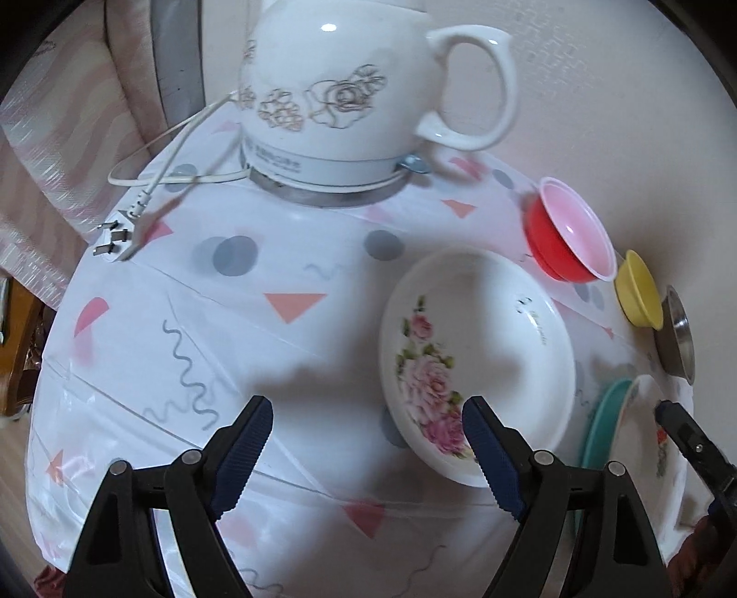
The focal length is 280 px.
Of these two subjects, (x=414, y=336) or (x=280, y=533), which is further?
(x=414, y=336)

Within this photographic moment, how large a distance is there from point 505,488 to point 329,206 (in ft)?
0.650

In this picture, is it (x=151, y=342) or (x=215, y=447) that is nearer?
(x=215, y=447)

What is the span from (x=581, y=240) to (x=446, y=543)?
31.4cm

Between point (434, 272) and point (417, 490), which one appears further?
point (434, 272)

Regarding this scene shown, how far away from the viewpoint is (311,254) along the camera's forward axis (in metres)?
0.179

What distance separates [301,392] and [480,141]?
18.5cm

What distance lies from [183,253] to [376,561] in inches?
9.11

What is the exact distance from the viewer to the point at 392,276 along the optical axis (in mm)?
187

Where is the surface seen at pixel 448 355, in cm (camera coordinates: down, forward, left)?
(2.2, 17.7, -5.3)

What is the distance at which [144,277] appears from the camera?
0.479ft

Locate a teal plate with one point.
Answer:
(604,423)

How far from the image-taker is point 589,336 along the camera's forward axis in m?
0.225

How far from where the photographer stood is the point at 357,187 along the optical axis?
0.618ft

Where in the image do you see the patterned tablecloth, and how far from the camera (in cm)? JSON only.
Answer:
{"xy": [286, 350], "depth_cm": 15.5}

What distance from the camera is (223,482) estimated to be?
0.206 feet

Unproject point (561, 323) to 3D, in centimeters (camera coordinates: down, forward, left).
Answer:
(0.2, 18.0, -15.0)

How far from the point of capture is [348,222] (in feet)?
0.636

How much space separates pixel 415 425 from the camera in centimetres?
14.4
